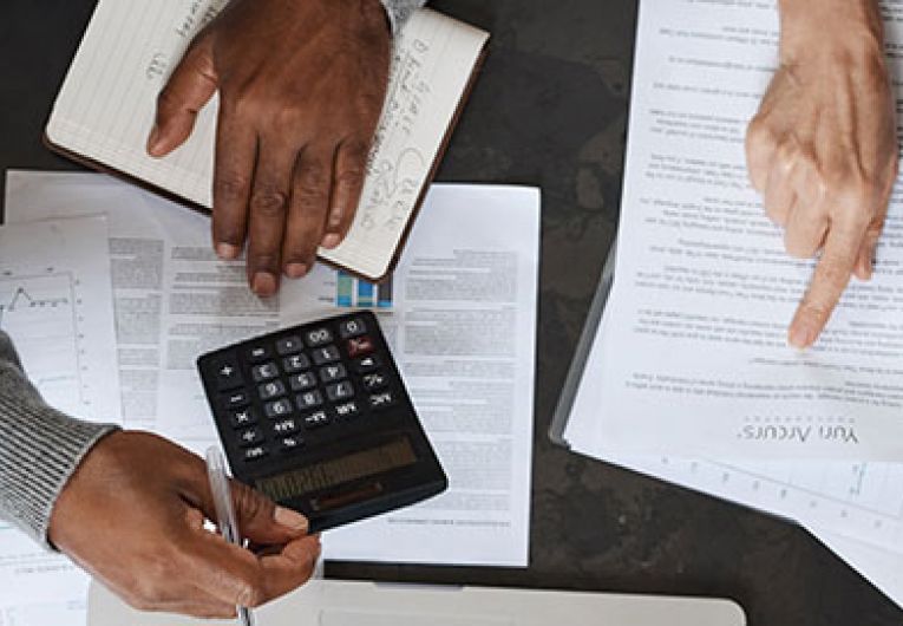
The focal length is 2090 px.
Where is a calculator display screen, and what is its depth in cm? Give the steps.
Position in the image: (339, 470)
Opposite edges: (261, 490), (413, 449)
Size in the image = sqrt((413 - 261)^2 + (490 - 449)^2) = 157 px
Real size: about 8.3 cm
Depth = focal length * real size / size in the image = 2090 * 8.3 / 157 = 110.5 cm
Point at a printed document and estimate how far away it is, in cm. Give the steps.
Position in the image: (421, 324)
Opposite edges: (6, 206), (530, 418)
Size in the image = sqrt((530 - 6)^2 + (418 - 206)^2) = 565 px
Real size: about 31.2 cm
Depth = focal length * real size / size in the image = 2090 * 31.2 / 565 = 115.4 cm
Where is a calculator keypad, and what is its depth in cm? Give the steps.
Position in the image: (302, 386)
Opposite edges: (224, 415), (380, 358)
Size in the image = sqrt((380 - 224)^2 + (415 - 358)^2) = 166 px
Real size: about 9.0 cm
Depth = focal length * real size / size in the image = 2090 * 9.0 / 166 = 113.3 cm
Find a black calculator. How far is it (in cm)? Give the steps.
Position in the image: (322, 421)
Opposite edges: (218, 350), (436, 494)
Size in the image = sqrt((436 - 218)^2 + (494 - 350)^2) = 261 px
Real size: about 14.0 cm
Depth = focal length * real size / size in the image = 2090 * 14.0 / 261 = 112.1 cm
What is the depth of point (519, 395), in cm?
115.1
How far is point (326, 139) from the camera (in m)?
1.145
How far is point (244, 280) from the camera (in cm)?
115.5
